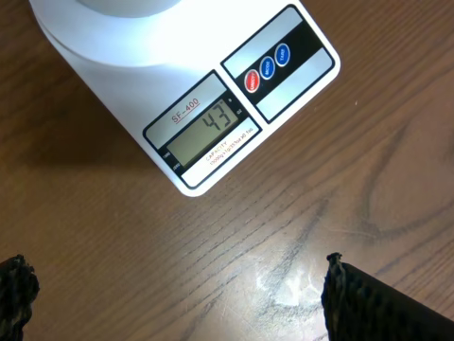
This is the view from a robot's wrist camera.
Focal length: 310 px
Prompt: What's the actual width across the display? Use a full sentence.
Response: In reality, the display is 1.9 centimetres wide.

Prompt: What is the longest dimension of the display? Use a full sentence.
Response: The span of the display along its longest direction is 5.1 centimetres.

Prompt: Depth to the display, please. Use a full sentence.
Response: The photo places the display at a depth of 21.7 centimetres.

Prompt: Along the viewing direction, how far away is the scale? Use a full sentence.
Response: The camera sees the scale at a depth of 21.3 centimetres.

